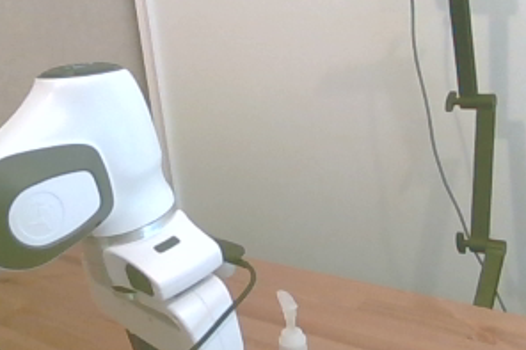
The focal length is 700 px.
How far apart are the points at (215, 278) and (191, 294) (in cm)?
2.6
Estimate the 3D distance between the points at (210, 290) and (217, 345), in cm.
4.2
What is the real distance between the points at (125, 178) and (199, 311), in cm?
11.7
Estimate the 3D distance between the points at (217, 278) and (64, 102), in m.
0.18
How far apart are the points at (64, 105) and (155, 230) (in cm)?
12.4
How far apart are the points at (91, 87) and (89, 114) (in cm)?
2.0
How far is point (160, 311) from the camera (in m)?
0.58
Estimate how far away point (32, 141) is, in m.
0.50
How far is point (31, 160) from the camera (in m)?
0.48
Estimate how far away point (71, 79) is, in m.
0.52
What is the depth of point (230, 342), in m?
0.55
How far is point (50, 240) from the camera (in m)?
0.49
